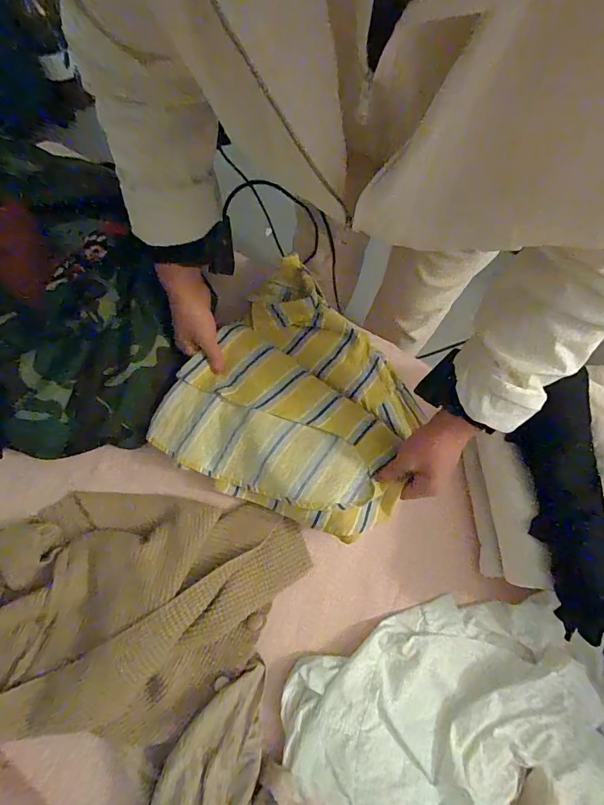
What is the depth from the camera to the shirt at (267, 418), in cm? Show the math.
Edges: (219, 330), (398, 500)
Actual span across the line of sight ≈ 34.4 cm
Apparent span = sqrt((398 - 219)^2 + (500 - 330)^2) = 247 px
Focal length ≈ 400 px
Depth = focal length * actual span / apparent span = 400 * 34.4 / 247 = 55.7 cm
